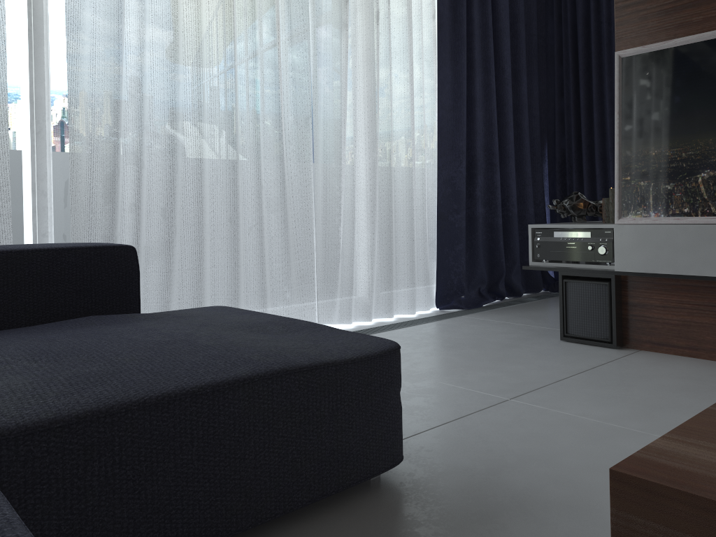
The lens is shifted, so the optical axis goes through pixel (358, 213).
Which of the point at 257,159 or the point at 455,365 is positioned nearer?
the point at 455,365

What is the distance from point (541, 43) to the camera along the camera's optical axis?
4334mm

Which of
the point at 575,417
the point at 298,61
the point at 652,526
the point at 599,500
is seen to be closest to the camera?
the point at 652,526

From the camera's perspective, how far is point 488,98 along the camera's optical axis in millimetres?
3851

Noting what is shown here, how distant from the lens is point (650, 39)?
7.95 ft

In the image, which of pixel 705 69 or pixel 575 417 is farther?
pixel 705 69

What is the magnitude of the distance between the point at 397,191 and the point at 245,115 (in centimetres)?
102

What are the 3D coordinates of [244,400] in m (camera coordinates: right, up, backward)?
(-0.19, -0.32, -1.05)

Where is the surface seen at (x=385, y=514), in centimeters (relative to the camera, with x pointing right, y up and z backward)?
(5, -57, -117)

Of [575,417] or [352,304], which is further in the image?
[352,304]

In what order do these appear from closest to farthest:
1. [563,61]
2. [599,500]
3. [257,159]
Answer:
[599,500], [257,159], [563,61]

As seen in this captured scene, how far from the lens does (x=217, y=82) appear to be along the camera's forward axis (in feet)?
8.72

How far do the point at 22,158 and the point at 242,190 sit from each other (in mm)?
874

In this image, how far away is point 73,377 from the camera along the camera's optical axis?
993mm

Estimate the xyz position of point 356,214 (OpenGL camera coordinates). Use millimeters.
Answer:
(-9, -5, -3205)

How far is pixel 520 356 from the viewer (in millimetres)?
2415

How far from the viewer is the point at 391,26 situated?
11.2 ft

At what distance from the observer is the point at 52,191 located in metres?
2.33

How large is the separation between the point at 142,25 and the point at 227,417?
186 centimetres

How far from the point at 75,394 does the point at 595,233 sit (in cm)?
222

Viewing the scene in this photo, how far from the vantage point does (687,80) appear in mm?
2309

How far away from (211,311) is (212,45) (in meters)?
1.36

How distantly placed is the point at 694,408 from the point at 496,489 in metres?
0.82
